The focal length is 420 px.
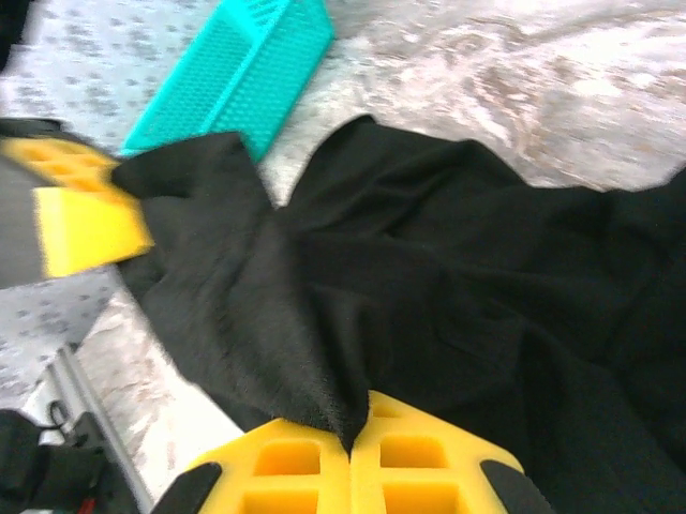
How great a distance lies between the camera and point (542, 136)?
1.128 feet

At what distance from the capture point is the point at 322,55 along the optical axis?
626mm

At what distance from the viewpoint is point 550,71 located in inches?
14.58

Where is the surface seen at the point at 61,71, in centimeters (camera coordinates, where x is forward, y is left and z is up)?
(61.6, 42.1, 27.8)

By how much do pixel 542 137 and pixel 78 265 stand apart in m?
0.339

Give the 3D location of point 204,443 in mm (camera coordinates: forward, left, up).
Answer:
(403, 136, -181)

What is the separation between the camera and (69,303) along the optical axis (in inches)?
27.51

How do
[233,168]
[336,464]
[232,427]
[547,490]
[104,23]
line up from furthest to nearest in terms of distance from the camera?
[104,23] → [232,427] → [547,490] → [233,168] → [336,464]

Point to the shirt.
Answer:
(450, 278)

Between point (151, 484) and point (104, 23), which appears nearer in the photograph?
point (151, 484)

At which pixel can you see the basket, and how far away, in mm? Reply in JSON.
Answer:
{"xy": [245, 69], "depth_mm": 513}

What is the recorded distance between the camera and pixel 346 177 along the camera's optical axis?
42.5 centimetres

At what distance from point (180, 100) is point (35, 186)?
2.049 feet

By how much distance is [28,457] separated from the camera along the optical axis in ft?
1.320

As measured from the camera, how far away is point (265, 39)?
0.522 meters

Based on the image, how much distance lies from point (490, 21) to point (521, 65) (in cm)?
9.3

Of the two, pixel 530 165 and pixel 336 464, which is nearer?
pixel 336 464

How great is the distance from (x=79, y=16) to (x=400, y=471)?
2.584ft

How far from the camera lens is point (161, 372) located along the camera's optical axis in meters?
0.501
